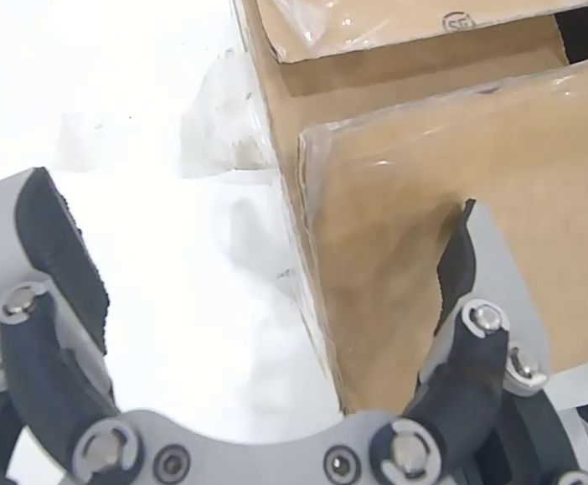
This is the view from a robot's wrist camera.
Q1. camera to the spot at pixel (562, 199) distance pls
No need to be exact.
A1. Close to 13 cm.

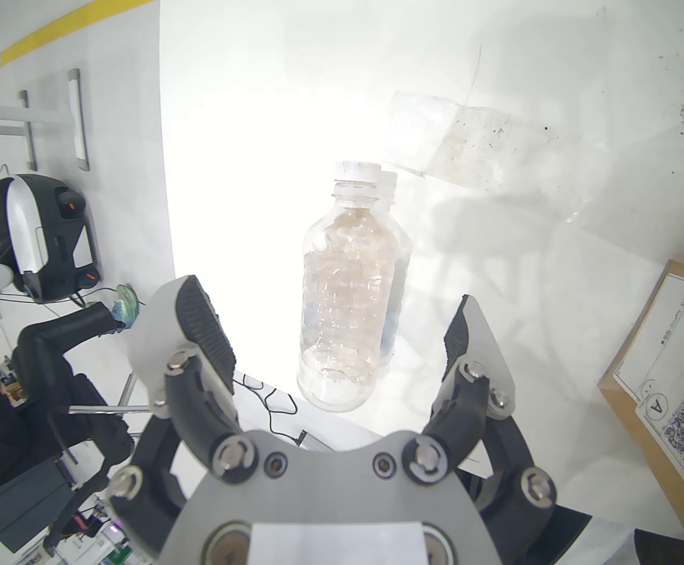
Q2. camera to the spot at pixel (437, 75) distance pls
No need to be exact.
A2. Close to 15 cm.

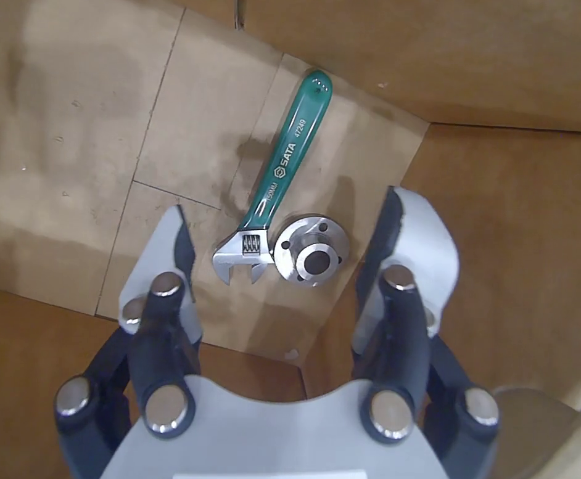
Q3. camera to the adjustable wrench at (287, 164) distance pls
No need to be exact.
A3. Close to 19 cm.

